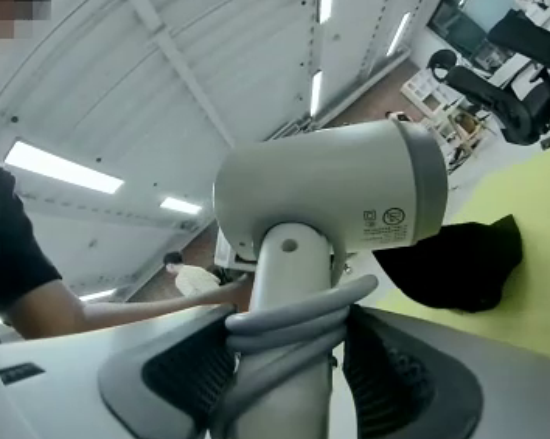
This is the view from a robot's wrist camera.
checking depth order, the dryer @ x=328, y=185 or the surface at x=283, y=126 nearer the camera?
the dryer @ x=328, y=185

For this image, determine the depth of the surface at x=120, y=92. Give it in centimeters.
about 177.2 centimeters

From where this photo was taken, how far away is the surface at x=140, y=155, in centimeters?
about 267.0 centimeters

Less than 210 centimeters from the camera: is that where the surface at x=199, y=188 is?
no

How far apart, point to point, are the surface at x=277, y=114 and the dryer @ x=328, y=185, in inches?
about 179.7 inches

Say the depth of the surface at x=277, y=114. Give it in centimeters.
about 421.2 centimeters

